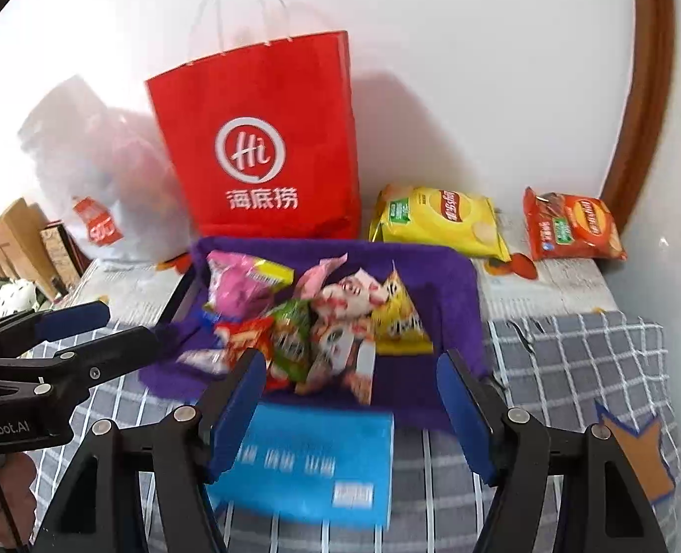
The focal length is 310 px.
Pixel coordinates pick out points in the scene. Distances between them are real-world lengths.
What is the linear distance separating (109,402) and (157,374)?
0.355ft

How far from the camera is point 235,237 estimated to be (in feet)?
1.326

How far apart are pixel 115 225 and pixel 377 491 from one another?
444mm

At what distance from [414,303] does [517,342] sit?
12.4 cm

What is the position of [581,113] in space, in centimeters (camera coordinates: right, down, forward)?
(37.9, -25.9, 31.8)

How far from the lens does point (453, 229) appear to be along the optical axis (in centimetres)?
37.2

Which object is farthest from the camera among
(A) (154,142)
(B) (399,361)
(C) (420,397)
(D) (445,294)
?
(A) (154,142)

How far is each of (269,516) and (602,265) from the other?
0.674 m

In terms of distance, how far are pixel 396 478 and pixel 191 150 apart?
1.327 feet

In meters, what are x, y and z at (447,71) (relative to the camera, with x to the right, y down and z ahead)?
(0.143, -0.280, 0.330)

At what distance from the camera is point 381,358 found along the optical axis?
0.290 m

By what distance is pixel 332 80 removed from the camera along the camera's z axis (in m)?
0.240

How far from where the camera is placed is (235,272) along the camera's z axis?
301 mm

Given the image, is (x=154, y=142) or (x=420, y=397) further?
(x=154, y=142)

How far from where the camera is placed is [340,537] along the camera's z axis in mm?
181

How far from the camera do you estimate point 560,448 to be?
0.059 m

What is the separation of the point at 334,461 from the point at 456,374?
13.3 cm

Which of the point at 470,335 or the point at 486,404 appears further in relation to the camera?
the point at 470,335

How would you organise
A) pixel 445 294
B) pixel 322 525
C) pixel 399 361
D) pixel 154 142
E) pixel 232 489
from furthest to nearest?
pixel 154 142 → pixel 445 294 → pixel 399 361 → pixel 322 525 → pixel 232 489

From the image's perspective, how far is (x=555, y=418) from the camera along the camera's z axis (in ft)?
0.723

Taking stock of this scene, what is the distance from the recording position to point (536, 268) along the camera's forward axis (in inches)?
14.38

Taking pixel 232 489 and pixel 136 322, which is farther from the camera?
pixel 136 322

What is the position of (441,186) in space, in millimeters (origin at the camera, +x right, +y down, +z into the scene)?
(160, -144, 452)
